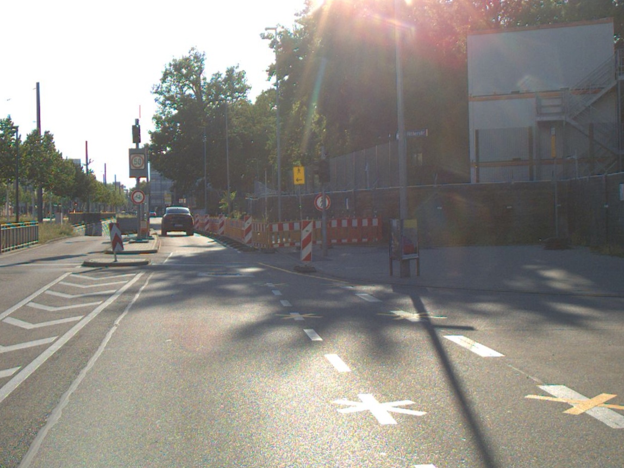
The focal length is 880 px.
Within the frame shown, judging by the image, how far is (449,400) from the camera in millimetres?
7152

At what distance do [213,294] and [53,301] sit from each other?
3.07 meters

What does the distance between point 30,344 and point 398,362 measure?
4247mm

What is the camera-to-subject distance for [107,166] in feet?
122

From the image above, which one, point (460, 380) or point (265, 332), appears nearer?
point (460, 380)

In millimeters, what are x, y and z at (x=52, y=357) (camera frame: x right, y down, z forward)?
(-2725, 1246, 9121)

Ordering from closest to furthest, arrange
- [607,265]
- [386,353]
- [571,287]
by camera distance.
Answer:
[386,353], [571,287], [607,265]

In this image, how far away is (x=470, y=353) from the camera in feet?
30.3

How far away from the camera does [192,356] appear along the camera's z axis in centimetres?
916

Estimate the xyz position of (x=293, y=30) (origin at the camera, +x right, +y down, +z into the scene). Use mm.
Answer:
(-1242, -13078, 58797)

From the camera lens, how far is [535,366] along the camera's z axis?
8.69 meters

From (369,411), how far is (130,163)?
3181 cm

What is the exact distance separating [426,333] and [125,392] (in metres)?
4.62

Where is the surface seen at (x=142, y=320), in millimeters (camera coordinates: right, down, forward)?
(-2370, 1162, 12175)

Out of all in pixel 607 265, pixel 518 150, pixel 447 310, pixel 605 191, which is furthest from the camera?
pixel 518 150

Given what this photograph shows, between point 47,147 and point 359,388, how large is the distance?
57.1m

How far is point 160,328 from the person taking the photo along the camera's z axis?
37.9 ft

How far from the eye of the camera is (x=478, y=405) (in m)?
6.96

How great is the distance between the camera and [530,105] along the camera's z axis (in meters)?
39.0

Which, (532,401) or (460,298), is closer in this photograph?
(532,401)

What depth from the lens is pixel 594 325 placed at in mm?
11576

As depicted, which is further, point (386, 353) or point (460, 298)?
point (460, 298)

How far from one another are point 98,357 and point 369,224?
24.5 m
